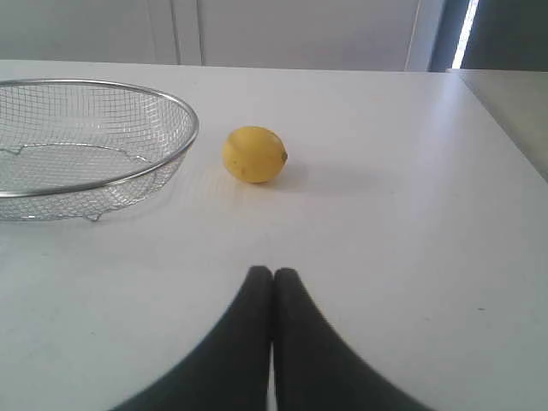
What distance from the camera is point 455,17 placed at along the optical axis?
0.814 meters

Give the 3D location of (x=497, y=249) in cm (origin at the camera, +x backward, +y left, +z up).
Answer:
(-35.1, -18.5, -5.1)

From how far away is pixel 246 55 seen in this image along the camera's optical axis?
89.9 cm

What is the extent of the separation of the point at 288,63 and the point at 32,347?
750 mm

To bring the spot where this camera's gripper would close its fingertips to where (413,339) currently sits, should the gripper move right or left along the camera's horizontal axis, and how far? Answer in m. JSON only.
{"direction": "right", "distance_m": 0.093}

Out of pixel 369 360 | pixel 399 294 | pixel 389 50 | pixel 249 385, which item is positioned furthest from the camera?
pixel 389 50

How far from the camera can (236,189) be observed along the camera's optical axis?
0.419 meters

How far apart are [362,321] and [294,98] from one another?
14.83 inches

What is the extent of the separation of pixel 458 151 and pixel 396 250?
0.194 m

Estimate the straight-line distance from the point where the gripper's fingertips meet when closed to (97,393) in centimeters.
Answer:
19.1

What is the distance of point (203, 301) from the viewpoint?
30.7cm

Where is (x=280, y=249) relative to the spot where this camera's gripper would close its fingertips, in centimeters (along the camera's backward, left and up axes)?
(-22.9, -0.7, -2.0)

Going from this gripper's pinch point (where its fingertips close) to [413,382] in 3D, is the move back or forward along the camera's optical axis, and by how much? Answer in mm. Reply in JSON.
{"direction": "forward", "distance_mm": 136}

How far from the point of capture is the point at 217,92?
61.4cm

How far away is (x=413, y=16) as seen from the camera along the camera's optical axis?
32.96 inches

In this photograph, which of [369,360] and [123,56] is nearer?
[369,360]

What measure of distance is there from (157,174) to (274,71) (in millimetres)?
354

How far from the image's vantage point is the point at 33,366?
10.53 inches

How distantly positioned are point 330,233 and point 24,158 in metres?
0.345

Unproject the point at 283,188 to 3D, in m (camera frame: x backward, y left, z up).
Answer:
(-0.419, -0.011, -0.001)

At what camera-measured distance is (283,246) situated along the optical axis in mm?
353

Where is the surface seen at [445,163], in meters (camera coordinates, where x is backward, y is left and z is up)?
(-0.459, -0.187, 0.026)

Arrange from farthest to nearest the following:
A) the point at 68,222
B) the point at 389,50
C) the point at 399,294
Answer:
the point at 389,50, the point at 68,222, the point at 399,294

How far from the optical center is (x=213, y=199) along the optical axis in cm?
40.7

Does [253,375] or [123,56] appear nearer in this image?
[253,375]

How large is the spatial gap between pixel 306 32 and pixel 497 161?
1.713 feet
